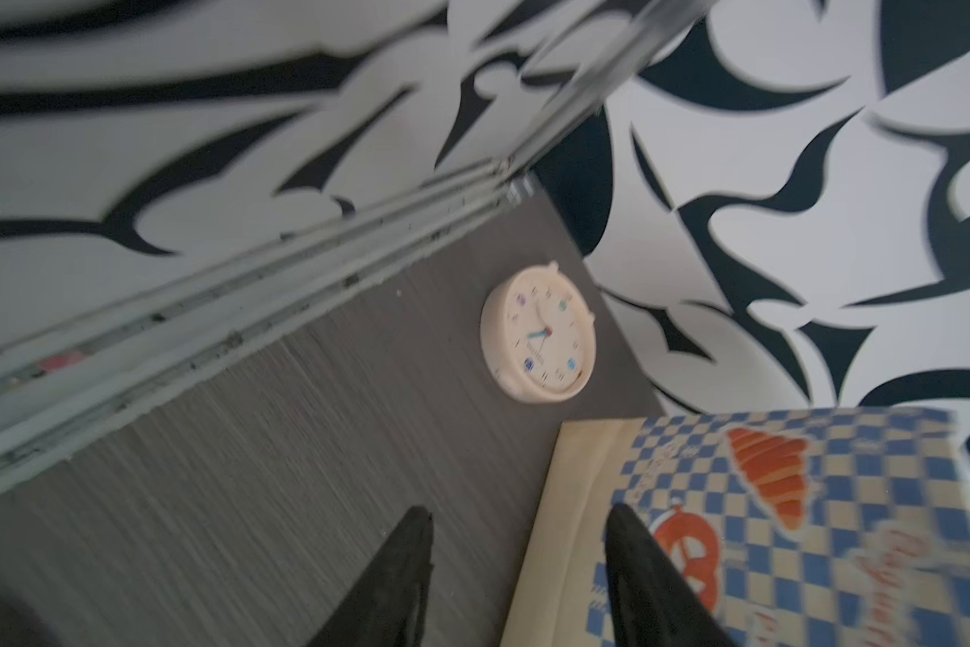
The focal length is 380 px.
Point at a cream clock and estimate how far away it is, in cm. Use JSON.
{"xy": [537, 333], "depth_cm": 36.8}
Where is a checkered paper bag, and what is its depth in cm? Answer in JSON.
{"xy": [806, 518], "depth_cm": 19.6}
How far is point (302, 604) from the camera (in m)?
0.225
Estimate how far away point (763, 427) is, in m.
0.243
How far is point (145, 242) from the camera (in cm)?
21.3
